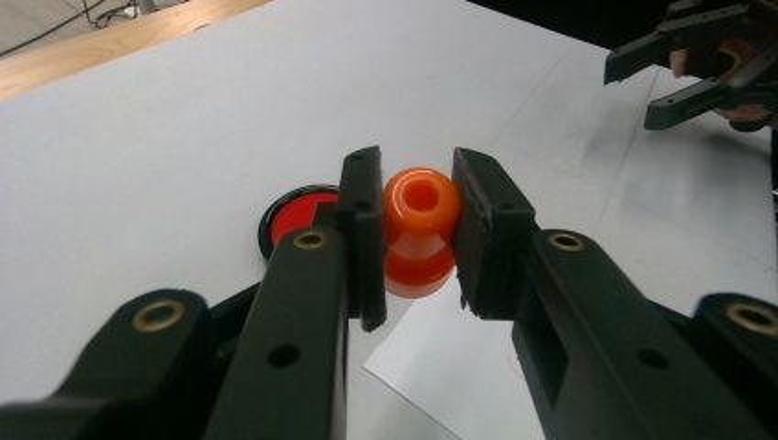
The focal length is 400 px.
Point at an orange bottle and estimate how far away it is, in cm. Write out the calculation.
Location: (419, 193)
Edges: (422, 167), (422, 296)
Size in pixels = 296 − 167 = 129 px
Physical size ≈ 3.4 cm
Distance = focal length × physical size ÷ size in pixels = 400 × 3.4 ÷ 129 = 10.5 cm
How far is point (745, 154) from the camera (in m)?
0.338
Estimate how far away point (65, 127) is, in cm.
26.6
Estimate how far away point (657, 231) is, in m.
0.265
